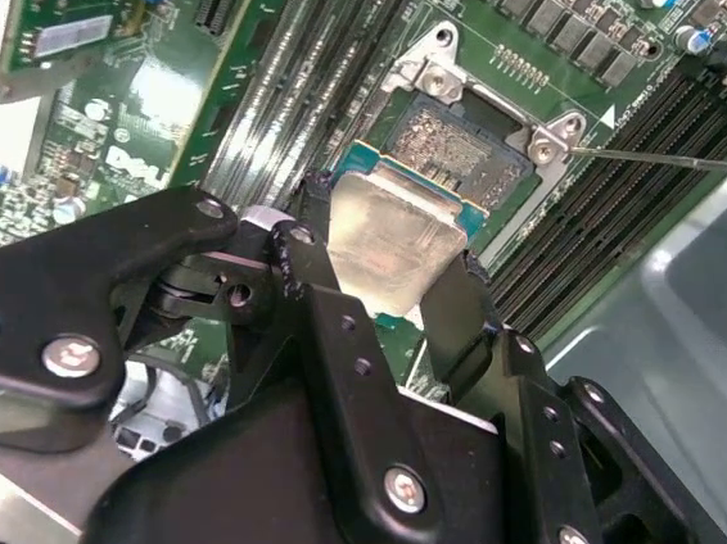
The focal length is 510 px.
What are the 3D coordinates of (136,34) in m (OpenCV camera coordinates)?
(-0.076, -0.080, 0.167)

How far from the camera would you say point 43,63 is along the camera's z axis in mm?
125

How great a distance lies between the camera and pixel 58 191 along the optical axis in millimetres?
193

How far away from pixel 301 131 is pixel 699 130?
14.0 cm

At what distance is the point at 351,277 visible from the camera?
0.156 m

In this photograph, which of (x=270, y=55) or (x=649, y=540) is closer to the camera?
(x=649, y=540)

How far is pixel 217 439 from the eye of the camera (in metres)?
0.063

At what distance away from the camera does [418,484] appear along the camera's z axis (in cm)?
6.4

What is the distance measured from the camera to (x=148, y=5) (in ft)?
0.530

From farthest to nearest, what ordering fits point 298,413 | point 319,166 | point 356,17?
point 319,166 → point 356,17 → point 298,413

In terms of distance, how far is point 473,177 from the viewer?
190 mm

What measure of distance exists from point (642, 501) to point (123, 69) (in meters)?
0.192

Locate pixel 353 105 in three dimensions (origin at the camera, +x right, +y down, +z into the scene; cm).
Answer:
(-0.3, -5.8, 17.8)

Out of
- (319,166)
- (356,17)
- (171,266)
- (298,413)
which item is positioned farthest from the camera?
(319,166)

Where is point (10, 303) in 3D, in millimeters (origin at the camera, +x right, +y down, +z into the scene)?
(-43, 4, 61)

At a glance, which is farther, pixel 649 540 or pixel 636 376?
pixel 636 376

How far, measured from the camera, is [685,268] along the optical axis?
0.643ft

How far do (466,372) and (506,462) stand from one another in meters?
0.040

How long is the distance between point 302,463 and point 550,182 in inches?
6.25

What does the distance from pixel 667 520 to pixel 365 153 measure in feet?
0.337

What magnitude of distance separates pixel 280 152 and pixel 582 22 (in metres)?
0.107

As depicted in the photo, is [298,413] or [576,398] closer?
[298,413]

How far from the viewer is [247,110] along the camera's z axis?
0.177m
